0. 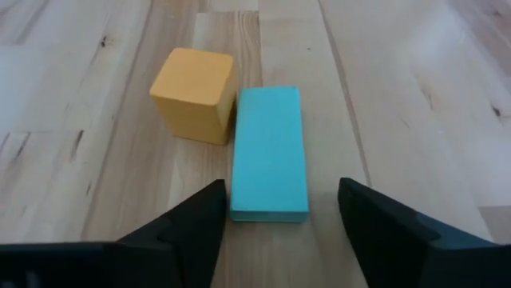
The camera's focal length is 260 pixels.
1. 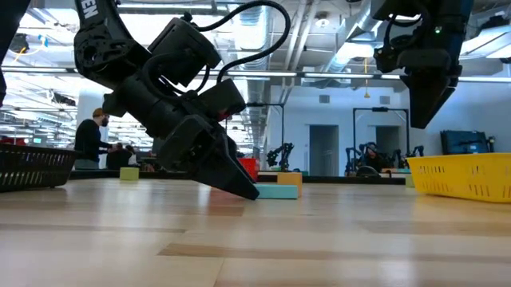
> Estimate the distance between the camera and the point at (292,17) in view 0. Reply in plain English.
The depth is 17.6 cm.
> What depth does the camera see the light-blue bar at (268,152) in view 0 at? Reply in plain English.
Maybe 10.5 cm.
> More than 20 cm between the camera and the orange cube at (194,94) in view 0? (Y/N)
N.
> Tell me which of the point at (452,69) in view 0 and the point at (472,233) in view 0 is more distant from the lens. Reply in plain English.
The point at (452,69) in view 0 is further.
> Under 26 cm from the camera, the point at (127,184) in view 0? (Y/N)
Y.
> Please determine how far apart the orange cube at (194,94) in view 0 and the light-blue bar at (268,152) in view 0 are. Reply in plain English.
Around 3.7 cm, point to point.
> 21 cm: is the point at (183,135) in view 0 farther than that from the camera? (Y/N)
N.
